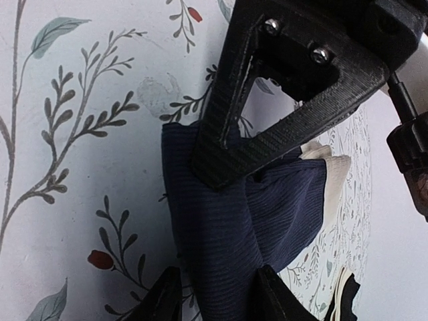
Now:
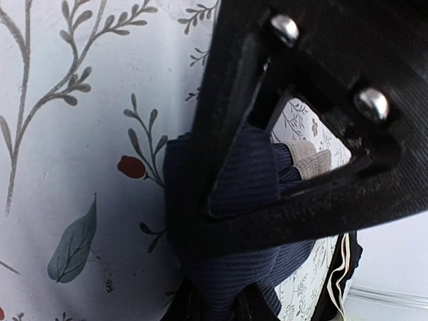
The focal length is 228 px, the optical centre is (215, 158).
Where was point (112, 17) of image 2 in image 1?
[92, 117]
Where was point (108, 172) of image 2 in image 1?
[78, 262]
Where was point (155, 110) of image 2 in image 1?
[127, 211]
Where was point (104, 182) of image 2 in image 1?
[75, 270]
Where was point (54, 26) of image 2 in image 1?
[37, 125]
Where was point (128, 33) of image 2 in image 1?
[106, 134]
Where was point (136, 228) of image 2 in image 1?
[101, 309]
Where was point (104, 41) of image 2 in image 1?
[82, 143]
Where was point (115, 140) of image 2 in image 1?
[87, 237]
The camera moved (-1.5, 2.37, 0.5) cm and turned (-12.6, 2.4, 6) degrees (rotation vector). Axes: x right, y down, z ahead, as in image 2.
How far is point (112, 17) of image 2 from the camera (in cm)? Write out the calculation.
In image 1: (92, 117)
Lens distortion: too large to triangulate
Estimated depth ≈ 6.4 cm
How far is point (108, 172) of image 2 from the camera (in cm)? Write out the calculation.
In image 1: (78, 262)
Lens distortion: too large to triangulate
Estimated depth ≈ 6.8 cm
